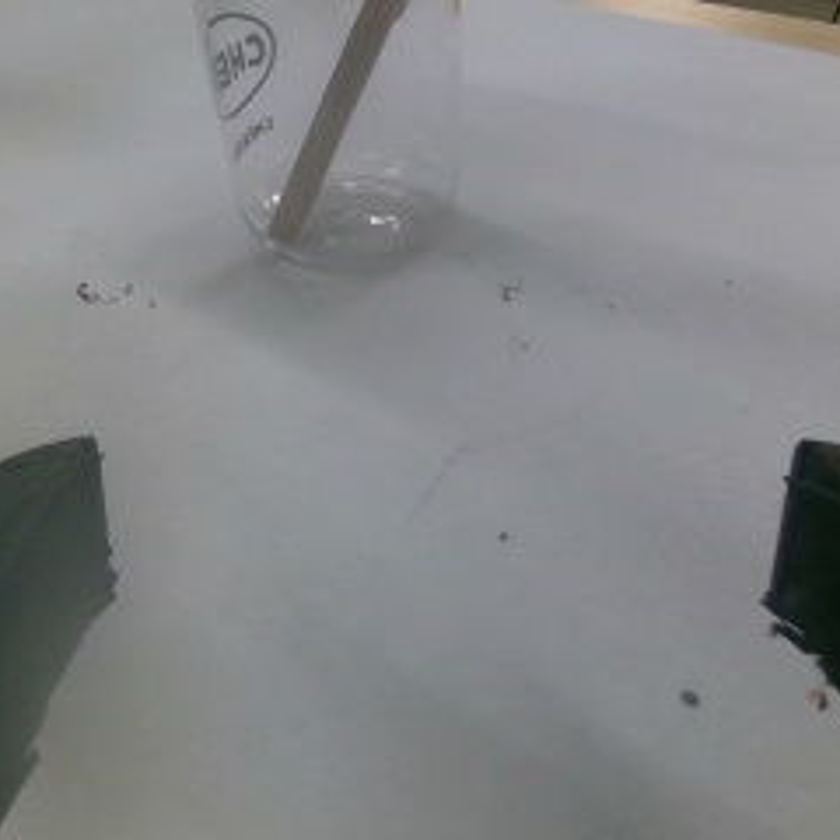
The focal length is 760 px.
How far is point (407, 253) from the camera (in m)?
0.249
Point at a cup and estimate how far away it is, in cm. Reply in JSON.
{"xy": [330, 71], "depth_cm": 20.3}
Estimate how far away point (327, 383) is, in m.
0.205
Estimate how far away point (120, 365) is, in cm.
21.6
